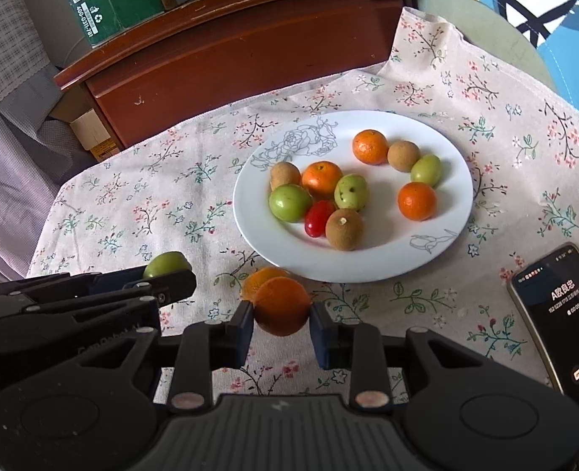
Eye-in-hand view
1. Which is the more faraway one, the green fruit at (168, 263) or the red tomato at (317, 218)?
the red tomato
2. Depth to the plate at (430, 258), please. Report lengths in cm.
19.0 centimetres
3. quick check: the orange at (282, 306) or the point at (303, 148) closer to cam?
the orange at (282, 306)
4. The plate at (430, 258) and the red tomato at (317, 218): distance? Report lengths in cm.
8.5 centimetres
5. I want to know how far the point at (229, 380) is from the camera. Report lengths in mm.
186 millimetres
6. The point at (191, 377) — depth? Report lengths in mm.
65 millimetres
